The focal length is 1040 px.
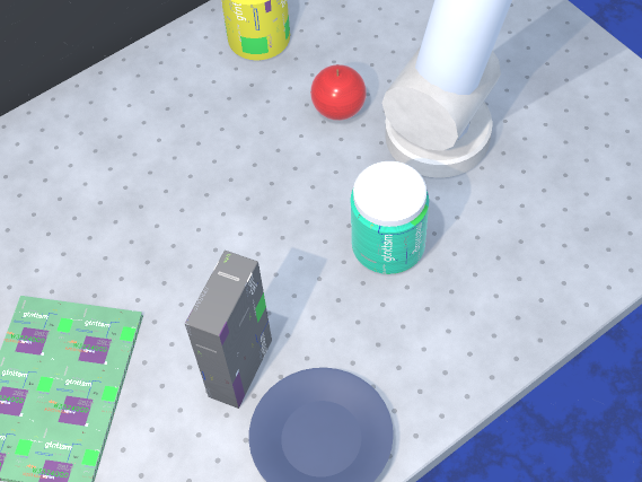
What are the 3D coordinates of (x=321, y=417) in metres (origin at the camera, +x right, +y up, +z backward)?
(0.000, -0.191, -1.132)

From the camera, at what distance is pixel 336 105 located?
1306mm

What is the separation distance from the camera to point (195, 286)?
122.9cm

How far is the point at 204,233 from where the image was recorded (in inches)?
49.93

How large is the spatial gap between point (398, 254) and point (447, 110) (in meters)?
0.174

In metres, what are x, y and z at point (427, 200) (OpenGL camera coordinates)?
(0.118, 0.045, -1.162)

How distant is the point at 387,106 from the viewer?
1.243m

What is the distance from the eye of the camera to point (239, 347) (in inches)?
42.21

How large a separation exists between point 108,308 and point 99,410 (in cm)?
12.5

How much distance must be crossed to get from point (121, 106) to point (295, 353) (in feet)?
1.420

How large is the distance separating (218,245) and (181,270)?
0.054 metres

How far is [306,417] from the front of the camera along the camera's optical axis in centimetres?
113.2

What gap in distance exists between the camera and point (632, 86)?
1364 millimetres

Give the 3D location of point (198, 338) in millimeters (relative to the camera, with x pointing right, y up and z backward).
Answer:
(-120, -95, -1021)

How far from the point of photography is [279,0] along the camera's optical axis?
4.380 feet

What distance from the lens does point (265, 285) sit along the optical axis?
4.024 feet
